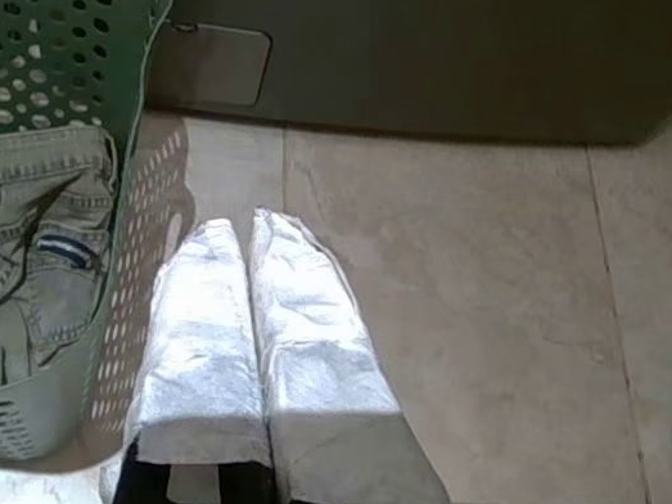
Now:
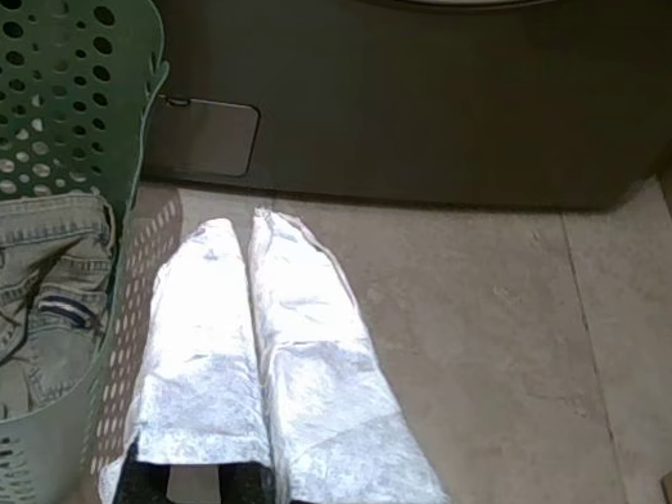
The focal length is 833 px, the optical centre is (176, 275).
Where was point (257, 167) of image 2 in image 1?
[268, 97]
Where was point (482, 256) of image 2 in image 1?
[502, 193]
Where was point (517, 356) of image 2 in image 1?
[534, 299]
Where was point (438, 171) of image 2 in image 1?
[460, 104]
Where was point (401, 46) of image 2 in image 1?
out of view
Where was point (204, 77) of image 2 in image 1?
[214, 2]
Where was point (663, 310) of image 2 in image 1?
out of view
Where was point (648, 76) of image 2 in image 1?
out of view
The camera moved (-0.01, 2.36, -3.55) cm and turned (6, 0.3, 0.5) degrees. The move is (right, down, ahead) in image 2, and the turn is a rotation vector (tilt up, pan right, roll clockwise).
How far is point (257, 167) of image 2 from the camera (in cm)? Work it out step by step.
Match in image 1: (268, 97)
Lens distortion: small
Corrected for the turn = (268, 97) rotated by (-6, -0.3, -0.5) degrees = (261, 186)
Shift in y = 186 - 167 = 19 px
Pixels from centre = 186 - 275 = -89 px
Depth = (focal length * move down - pixels from centre * move ahead) / shift = (833 * 2.36 - (-89) * (-3.55)) / 19 = (1965.88 - 315.95) / 19 = 1649.93 / 19 = 86.8 cm
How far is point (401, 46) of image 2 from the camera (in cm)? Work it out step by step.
Match in image 1: out of view, so can't triangulate
Estimated depth: about 70.9 cm
